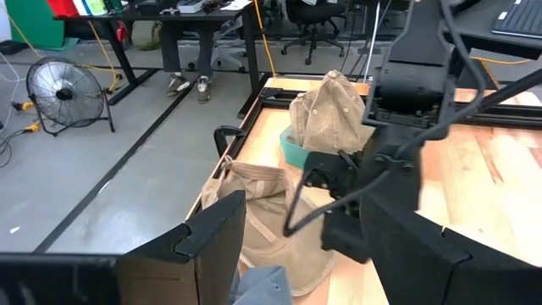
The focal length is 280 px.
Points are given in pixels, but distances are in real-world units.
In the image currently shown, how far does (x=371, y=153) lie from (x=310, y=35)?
3.338m

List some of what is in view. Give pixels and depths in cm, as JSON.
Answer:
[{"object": "tan hat", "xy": [262, 219], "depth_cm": 50.4}]

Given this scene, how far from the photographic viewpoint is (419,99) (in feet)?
0.946

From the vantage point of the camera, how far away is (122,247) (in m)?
1.467

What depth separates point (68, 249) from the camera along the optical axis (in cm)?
148.3

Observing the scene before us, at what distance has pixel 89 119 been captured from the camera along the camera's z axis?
235.7cm

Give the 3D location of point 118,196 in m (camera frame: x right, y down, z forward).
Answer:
(-1.003, 0.270, 1.758)

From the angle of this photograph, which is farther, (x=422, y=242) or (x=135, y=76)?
(x=135, y=76)

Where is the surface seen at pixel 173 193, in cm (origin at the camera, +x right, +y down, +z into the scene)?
(-63.8, 24.4, 173.9)

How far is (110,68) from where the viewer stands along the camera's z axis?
329.8cm

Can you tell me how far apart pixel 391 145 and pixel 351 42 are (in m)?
3.335

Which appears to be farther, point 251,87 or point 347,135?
point 251,87

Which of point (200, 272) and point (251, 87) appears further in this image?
point (251, 87)

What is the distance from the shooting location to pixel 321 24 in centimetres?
331.8

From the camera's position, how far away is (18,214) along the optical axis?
67.03 inches

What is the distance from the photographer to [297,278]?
41.0 cm

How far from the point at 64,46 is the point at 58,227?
3713 mm

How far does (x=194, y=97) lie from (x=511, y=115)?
2494 millimetres
